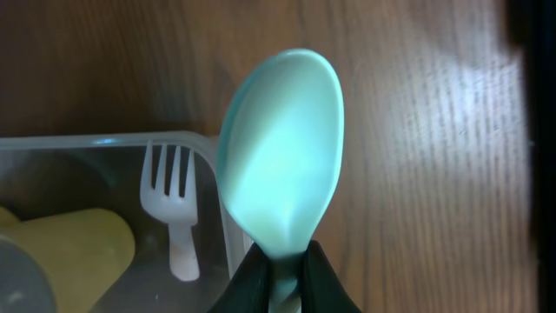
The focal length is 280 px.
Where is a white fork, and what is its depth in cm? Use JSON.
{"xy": [172, 209], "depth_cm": 21.4}
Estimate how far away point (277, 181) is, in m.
0.081
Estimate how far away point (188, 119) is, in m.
0.205
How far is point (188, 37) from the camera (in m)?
0.195
